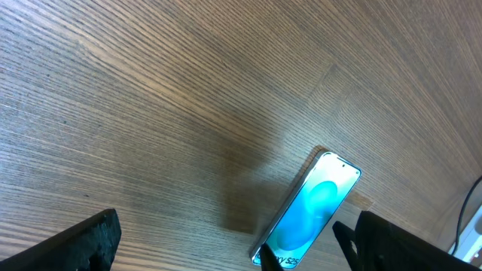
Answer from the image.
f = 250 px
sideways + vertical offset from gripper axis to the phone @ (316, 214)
right 3.3 inches, down 5.0 inches
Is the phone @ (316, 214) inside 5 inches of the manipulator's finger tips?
no
